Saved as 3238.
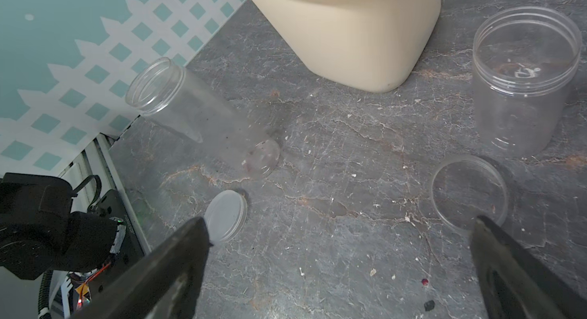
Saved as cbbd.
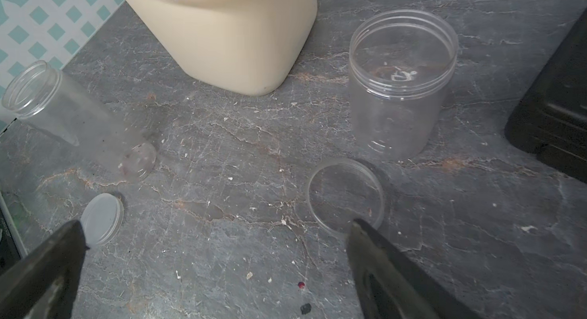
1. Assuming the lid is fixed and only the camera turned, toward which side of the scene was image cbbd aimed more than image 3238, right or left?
right
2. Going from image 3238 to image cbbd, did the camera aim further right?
yes
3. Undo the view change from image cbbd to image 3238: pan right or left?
right
